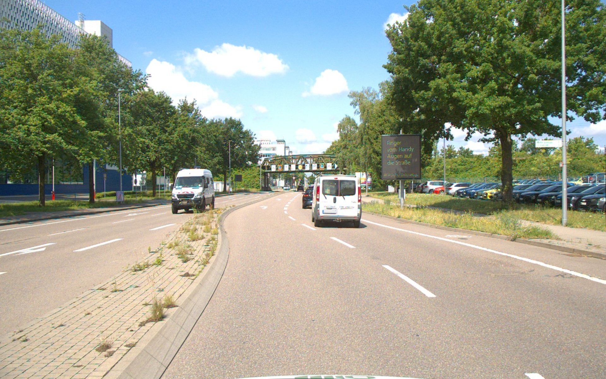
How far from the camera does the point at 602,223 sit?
18254 mm

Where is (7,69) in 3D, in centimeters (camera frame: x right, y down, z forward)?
(-2431, -897, 4121)

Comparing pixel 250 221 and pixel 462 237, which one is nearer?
pixel 462 237

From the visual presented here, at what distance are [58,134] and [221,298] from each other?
118 feet

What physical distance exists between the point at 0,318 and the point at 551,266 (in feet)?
31.7

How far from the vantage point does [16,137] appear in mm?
36611

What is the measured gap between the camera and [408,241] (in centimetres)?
1513

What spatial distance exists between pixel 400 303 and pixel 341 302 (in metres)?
0.79

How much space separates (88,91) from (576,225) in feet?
117

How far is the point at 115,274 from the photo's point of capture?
914cm

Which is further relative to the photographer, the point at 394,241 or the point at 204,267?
the point at 394,241

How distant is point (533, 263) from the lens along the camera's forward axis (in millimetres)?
10761

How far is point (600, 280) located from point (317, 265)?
16.6 ft

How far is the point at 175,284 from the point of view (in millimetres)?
7106

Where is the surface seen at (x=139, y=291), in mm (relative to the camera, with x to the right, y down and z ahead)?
(-2194, 1300, 6636)

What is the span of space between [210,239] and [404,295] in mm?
6812

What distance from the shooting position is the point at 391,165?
3239cm

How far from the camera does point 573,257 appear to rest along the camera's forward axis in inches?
463

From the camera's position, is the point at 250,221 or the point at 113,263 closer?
the point at 113,263

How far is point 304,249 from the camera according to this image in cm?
1279

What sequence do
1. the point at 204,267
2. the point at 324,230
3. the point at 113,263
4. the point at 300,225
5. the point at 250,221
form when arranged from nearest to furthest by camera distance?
1. the point at 204,267
2. the point at 113,263
3. the point at 324,230
4. the point at 300,225
5. the point at 250,221

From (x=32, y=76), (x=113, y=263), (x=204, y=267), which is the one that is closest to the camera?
(x=204, y=267)

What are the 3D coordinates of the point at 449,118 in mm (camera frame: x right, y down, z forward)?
(8303, -3788, 29872)
